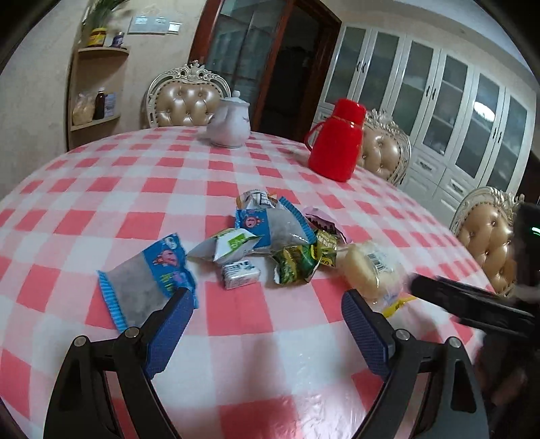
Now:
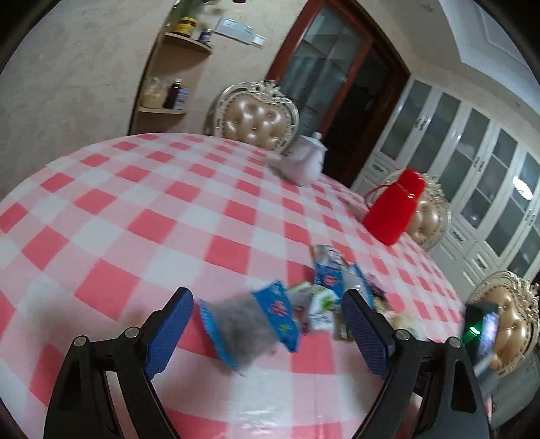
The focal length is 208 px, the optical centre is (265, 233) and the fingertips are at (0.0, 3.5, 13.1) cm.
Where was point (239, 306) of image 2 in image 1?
[128, 267]
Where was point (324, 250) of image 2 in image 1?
[249, 195]
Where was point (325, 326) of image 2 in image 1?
[247, 273]
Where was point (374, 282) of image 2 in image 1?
[319, 216]
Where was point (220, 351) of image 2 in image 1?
[117, 318]
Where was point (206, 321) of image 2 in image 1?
[105, 291]
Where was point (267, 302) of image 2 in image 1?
[154, 255]
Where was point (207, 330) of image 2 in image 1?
[105, 299]
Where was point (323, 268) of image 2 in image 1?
[245, 212]
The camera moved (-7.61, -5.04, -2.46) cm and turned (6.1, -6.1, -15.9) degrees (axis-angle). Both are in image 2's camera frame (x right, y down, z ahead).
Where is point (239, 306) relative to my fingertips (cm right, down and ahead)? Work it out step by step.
Same point in image 1: (128, 267)
Lens distortion: too large to triangulate
Estimated depth ≈ 16.8 cm
Right of the camera ≈ -2.2 cm
Down from the camera ≈ 6.3 cm
Offset = (right, down, depth) − fingertips = (-2.2, 6.3, 16.8) − (0.0, 3.5, 13.1) = (-2.2, 2.8, 3.7) cm
Between the fingers? no
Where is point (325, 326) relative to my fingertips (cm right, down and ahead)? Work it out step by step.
Same point in image 1: (247, 273)
Lens distortion: too large to triangulate
Estimated depth ≈ 20.9 cm
Right of the camera ≈ 6.7 cm
Down from the camera ≈ 10.4 cm
Offset = (right, down, depth) − fingertips = (6.7, 10.4, 20.9) − (0.0, 3.5, 13.1) = (6.7, 6.9, 7.8) cm
Between the fingers? no
